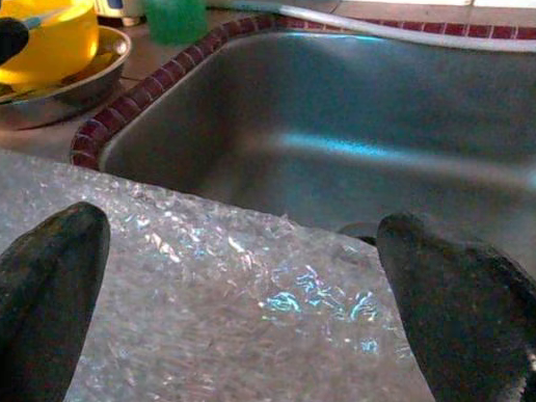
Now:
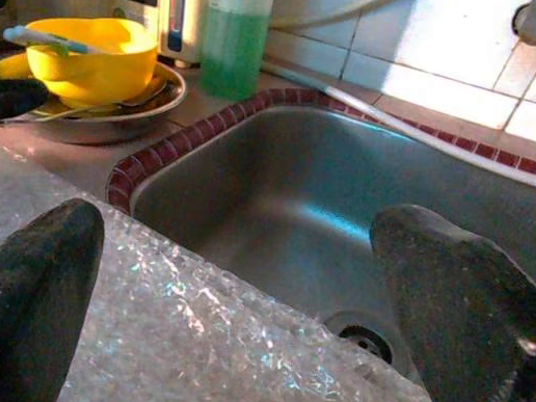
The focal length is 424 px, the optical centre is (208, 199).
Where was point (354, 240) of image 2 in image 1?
[348, 156]
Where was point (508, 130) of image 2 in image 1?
[476, 2]
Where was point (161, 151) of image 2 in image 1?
[121, 108]
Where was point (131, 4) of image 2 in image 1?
out of view
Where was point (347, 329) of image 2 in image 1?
hidden
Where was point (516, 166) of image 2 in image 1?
[489, 36]
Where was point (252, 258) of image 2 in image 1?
[248, 197]
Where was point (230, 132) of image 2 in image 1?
[190, 75]
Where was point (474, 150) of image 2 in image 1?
[443, 31]
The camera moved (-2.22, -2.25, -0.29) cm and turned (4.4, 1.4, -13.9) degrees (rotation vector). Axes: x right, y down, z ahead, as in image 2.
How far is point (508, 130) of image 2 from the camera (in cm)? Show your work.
Match in image 1: (476, 2)
Lens distortion: small
With the camera's turn undone = (476, 2) rotated by (-4.4, -1.4, 13.9) degrees = (489, 108)
Parallax in y = 108 - 130 = -22 px
Pixels from centre = 108 - 199 = -91 px
Depth = (focal length · move down - pixels from centre · move ahead) / parallax = (424 · (-2.25) - (-91) · (-0.29)) / (-22) = (-954 - 26.39) / (-22) = -980.39 / (-22) = 44.6 cm
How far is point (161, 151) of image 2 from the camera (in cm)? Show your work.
Match in image 1: (121, 108)
Lens distortion: small
With the camera's turn undone = (121, 108) rotated by (-4.4, -1.4, 13.9) degrees = (132, 122)
Parallax in x = 132 - 161 = -29 px
Pixels from centre = 132 - 208 = -76 px
Depth = (focal length · move right - pixels from centre · move ahead) / parallax = (424 · (-2.22) - (-76) · (-0.29)) / (-29) = (-941.28 - 22.04) / (-29) = -963.32 / (-29) = 33.2 cm
